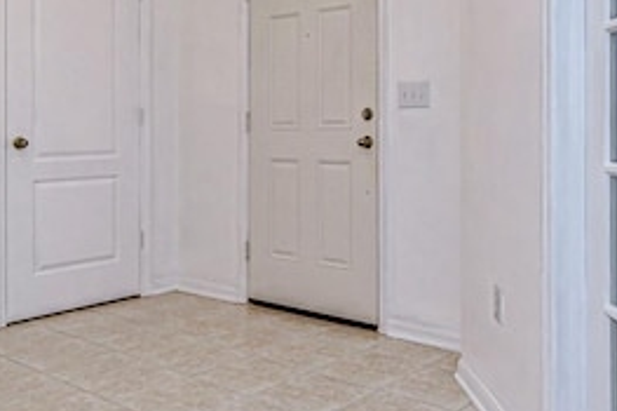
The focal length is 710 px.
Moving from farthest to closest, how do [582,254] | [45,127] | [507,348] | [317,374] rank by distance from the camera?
[45,127] > [317,374] > [507,348] > [582,254]

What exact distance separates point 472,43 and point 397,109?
2.77 feet

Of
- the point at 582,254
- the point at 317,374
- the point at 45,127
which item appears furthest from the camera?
the point at 45,127

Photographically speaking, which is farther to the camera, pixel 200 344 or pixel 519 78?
pixel 200 344

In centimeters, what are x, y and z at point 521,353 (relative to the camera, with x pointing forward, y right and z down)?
(218, 64, 43)

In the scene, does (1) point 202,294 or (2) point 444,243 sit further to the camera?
(1) point 202,294

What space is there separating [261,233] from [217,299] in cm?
52

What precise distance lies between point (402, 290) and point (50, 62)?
7.40 feet

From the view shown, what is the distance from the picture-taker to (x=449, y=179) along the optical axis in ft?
10.8

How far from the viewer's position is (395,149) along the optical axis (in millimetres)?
3452

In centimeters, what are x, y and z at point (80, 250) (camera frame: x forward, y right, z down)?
(414, -127, 23)

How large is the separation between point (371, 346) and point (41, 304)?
1822mm

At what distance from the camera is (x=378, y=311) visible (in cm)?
362

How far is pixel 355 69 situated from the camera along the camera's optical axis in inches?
141

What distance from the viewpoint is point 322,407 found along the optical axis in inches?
106

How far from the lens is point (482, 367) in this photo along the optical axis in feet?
8.64

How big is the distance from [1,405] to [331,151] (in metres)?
1.87

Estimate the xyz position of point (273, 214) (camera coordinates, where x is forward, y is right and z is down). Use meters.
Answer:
(4.05, -0.19, 0.04)

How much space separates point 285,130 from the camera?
13.0 feet

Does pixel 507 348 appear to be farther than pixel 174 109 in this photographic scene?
No

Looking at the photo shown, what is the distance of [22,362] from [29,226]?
35.2 inches

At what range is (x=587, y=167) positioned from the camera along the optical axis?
181cm

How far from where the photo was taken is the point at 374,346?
3398mm
